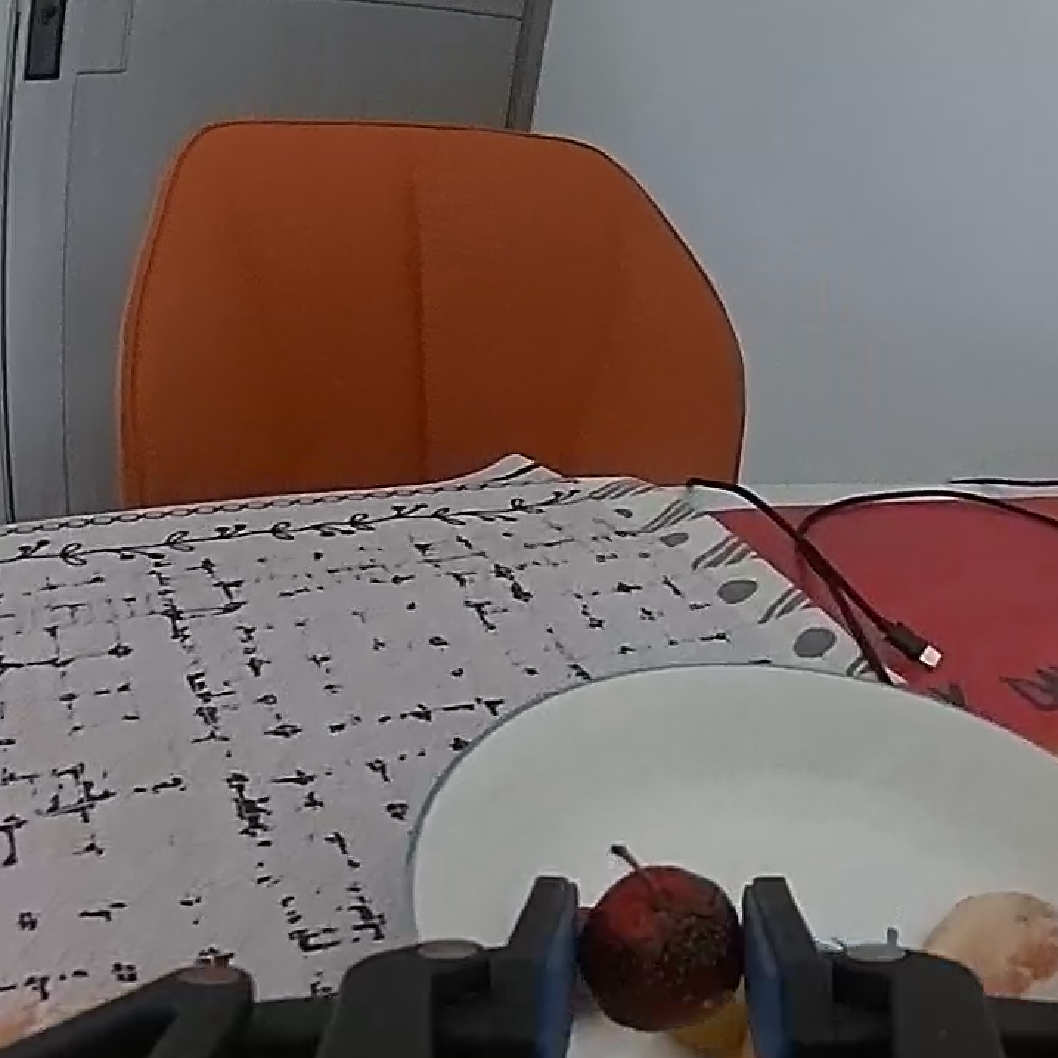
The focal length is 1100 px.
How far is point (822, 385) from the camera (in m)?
1.174
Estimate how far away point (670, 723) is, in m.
0.311
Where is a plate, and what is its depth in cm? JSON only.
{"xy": [862, 793], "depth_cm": 31.7}
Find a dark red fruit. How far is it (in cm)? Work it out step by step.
Position in the image: (664, 939)
Edge pixels: (629, 1026), (695, 873)
Apparent span = √((695 − 629)² + (1026 − 873)²) = 167 px
True span ≈ 2.1 cm
Depth = focal length × true span ÷ apparent span = 1100 × 2.1 ÷ 167 = 13.8 cm
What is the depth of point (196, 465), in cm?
59.4
